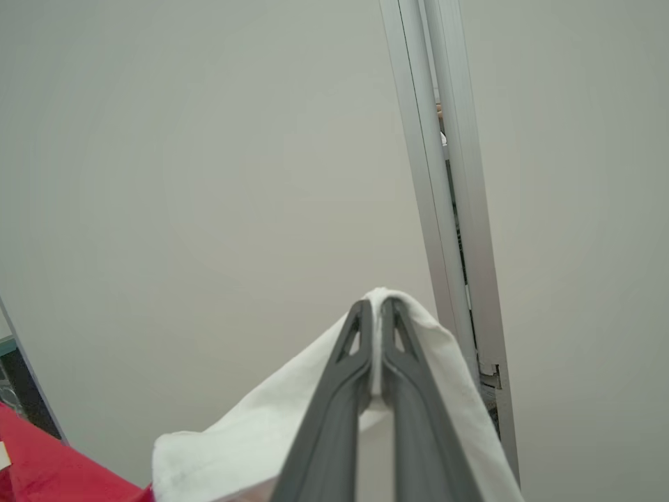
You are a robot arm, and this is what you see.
How far away does point [93, 378] sit from the point where this was shot?
=> Approximately 71.8 cm.
how far point [445, 154] from the metal post at [442, 210]
=> Approximately 6.0 cm.
Camera distance of point [378, 240]?
=> Approximately 40.2 cm.
State how much farther from the camera point [270, 74] is than point [622, 348].
=> Approximately 9.4 cm.
I want to know how far the metal post at [442, 210] is from the camera.
=> Approximately 36.8 cm.
Is point [445, 154] at a shallower depth than point [133, 151]?
=> Yep.
Give me the depth of point [382, 90].
=> Approximately 35.8 cm.
Find the real distance, not the image one, between point [378, 240] and point [382, 90].
=> Approximately 16.2 cm.
